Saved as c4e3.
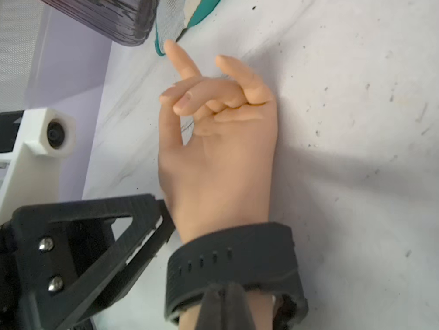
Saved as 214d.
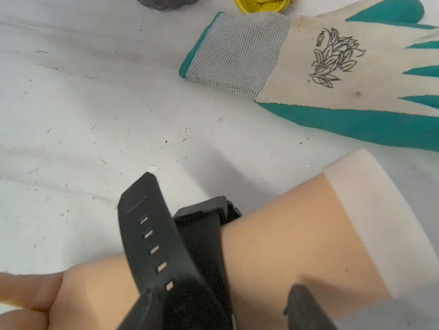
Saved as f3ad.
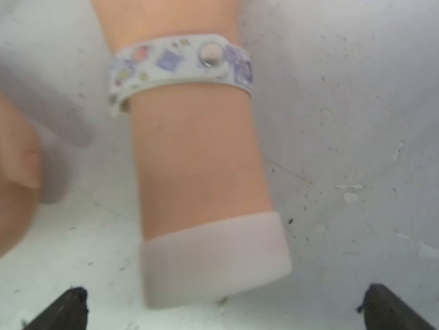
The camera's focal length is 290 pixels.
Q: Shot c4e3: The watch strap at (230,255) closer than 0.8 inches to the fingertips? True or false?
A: false
